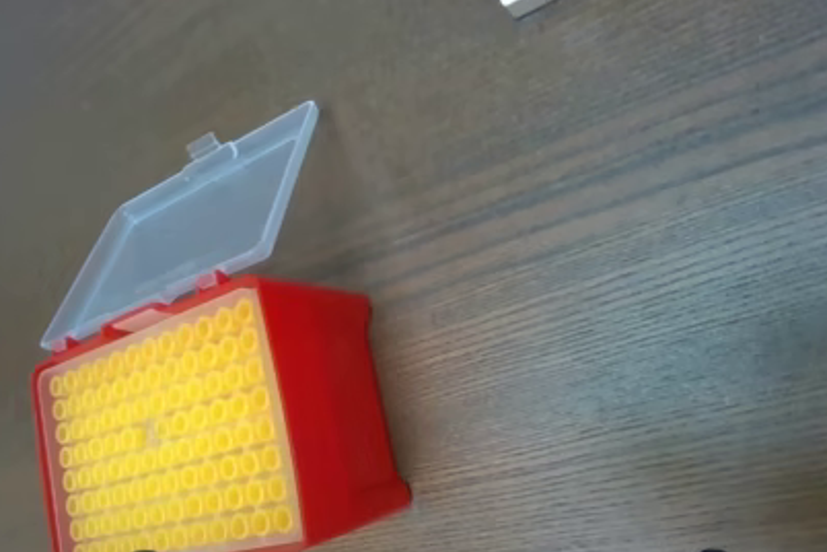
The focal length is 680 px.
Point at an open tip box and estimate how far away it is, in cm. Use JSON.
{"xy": [217, 441], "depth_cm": 21.3}
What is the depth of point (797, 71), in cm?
18.7
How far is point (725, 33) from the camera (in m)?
0.20
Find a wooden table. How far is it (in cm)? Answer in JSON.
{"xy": [760, 287], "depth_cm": 19.0}
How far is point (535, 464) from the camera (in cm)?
22.2
